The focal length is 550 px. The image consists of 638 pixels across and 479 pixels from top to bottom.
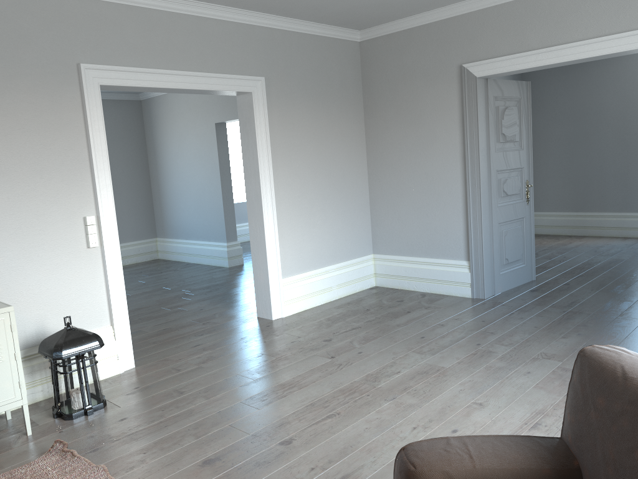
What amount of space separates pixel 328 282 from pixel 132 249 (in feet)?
15.3

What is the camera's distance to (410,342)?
4233 millimetres

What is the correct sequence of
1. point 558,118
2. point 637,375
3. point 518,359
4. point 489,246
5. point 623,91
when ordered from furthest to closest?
point 558,118
point 623,91
point 489,246
point 518,359
point 637,375

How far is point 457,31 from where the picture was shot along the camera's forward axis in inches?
201

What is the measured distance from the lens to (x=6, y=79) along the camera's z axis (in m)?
3.46

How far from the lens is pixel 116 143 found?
8.84m

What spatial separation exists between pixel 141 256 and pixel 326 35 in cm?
530

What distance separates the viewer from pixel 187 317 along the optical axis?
17.9 feet

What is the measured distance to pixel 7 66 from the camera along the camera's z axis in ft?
11.4

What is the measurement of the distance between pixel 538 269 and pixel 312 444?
14.7ft

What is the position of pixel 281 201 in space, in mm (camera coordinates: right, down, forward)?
(-347, -319, 5174)

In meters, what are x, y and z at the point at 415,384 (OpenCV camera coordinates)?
(0.60, 0.92, 3.44)

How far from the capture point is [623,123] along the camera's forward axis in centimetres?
787

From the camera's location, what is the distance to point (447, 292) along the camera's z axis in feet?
18.2

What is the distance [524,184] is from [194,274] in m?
4.47

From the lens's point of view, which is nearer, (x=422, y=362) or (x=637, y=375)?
(x=637, y=375)

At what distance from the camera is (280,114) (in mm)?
5120

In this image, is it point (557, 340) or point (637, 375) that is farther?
point (557, 340)

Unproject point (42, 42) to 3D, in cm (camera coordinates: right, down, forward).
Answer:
(-181, -127, 361)

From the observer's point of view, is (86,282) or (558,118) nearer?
(86,282)

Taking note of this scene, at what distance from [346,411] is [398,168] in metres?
3.21

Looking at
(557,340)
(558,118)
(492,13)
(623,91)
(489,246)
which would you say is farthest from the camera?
(558,118)

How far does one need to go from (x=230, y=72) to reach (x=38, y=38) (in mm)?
1537
